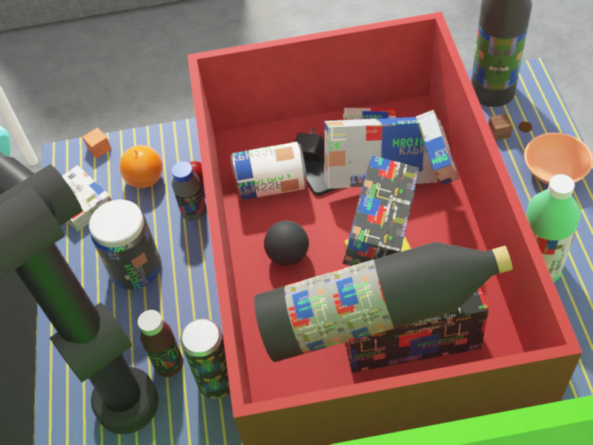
A straight line from the box at 376,141 to the bowl at 558,157 would be 0.31 m long.
From the camera's viewpoint, the closer of pixel 43,190 and the bowl at 558,157 is pixel 43,190.
Measured from the camera, the bottle at 188,191 is 1.25 m away.
From the viewpoint of this photo, the block at 500,127 is 1.33 m away.
Of pixel 161,334 and the box at 376,141, the one nearer the lens is pixel 161,334.
Measured from the camera, pixel 453,173 is 1.19 m away.
The estimated depth of pixel 173,1 from the camera is 2.71 m.
